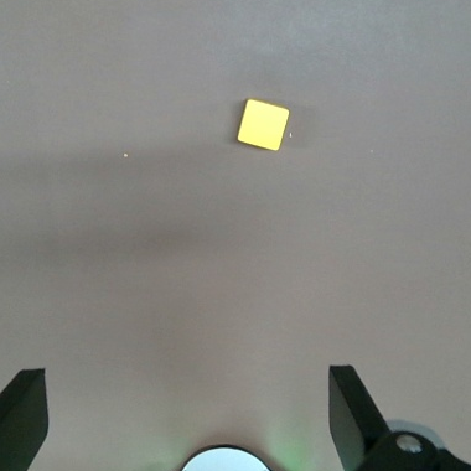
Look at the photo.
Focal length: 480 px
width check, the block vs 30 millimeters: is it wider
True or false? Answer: True
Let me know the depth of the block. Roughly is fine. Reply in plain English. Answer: The depth is 561 millimeters.
